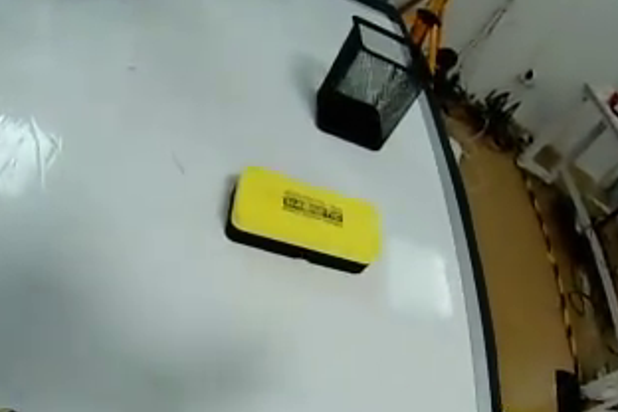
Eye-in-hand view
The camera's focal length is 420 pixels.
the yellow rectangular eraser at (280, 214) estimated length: 0.111 m
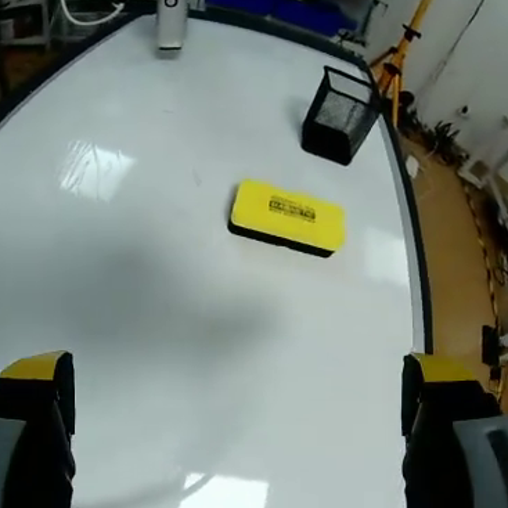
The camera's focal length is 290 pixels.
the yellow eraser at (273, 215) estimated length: 0.110 m
